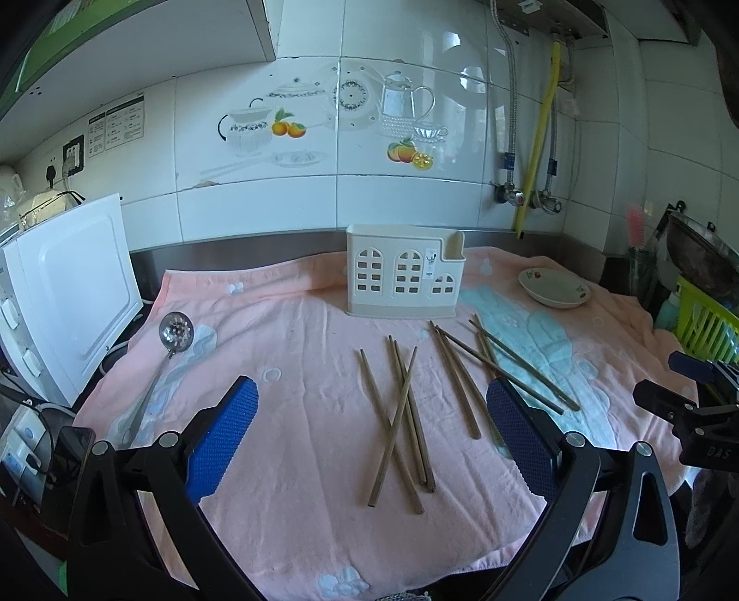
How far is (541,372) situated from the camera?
35.3 centimetres

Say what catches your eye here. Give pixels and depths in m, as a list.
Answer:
- pink towel [287,333]: 0.424 m

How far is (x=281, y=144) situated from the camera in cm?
45.7

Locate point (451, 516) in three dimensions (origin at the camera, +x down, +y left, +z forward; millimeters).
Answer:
(189, -68, 187)

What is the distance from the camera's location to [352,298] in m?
0.472

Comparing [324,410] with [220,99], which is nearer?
[324,410]

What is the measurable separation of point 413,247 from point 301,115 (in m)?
0.328

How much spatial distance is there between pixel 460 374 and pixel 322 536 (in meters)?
0.264

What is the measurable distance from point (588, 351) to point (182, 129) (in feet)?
2.803

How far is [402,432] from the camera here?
0.277 m

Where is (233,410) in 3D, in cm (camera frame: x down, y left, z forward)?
(4.0, 5.0, 8.8)

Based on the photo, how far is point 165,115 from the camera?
0.356 metres

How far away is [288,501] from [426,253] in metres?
0.375

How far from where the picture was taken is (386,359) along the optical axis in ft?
1.253

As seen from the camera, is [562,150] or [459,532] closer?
[459,532]

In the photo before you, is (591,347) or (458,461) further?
(591,347)

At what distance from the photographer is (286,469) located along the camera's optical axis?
0.226 m

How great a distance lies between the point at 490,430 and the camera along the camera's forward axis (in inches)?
10.76
